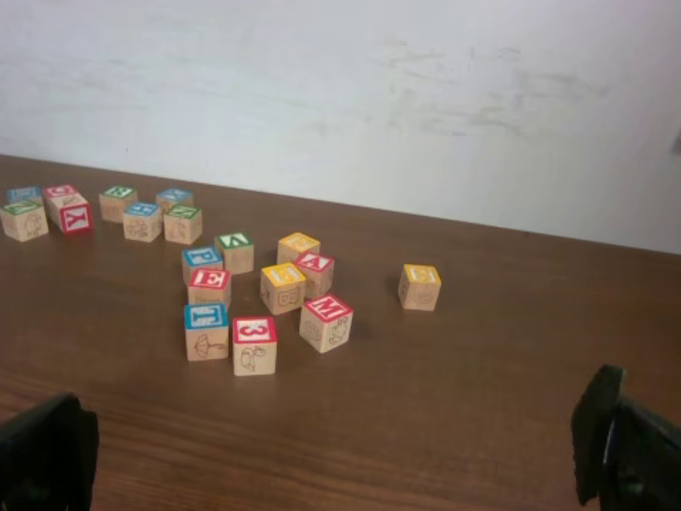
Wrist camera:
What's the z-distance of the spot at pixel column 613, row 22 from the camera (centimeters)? 49.7 centimeters
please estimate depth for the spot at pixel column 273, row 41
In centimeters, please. 53.2 centimeters
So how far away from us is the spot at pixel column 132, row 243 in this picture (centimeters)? 47.1 centimeters
